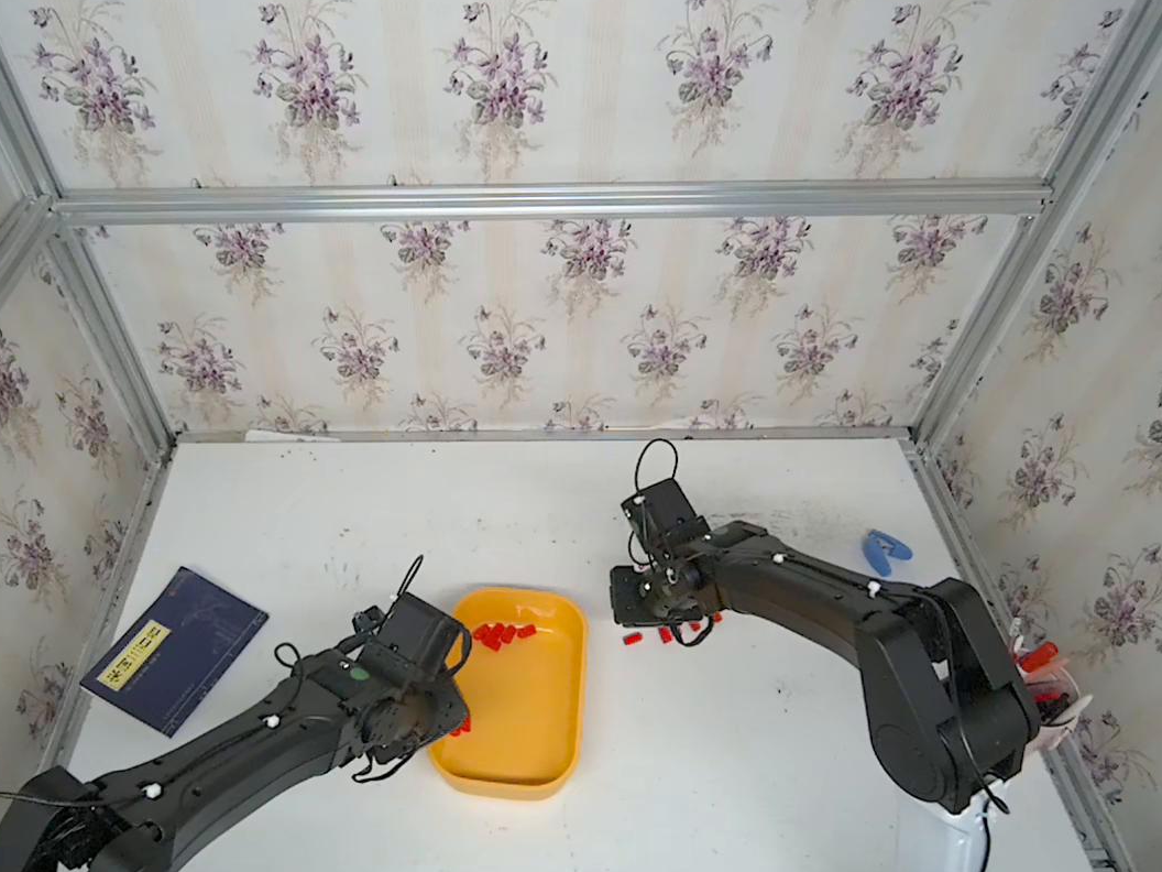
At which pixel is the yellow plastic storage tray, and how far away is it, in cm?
(526, 739), 91.2 cm
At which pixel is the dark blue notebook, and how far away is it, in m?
(182, 649), 0.982 m
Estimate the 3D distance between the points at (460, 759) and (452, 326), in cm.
58.5
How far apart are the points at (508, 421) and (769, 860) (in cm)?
70.6
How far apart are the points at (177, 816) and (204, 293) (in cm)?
79.8
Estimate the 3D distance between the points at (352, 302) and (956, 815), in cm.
90.6
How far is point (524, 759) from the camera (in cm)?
89.8
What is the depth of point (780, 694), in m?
0.958
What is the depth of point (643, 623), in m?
0.889
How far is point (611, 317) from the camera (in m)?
1.125
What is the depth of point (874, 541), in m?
1.086
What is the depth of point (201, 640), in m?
0.990
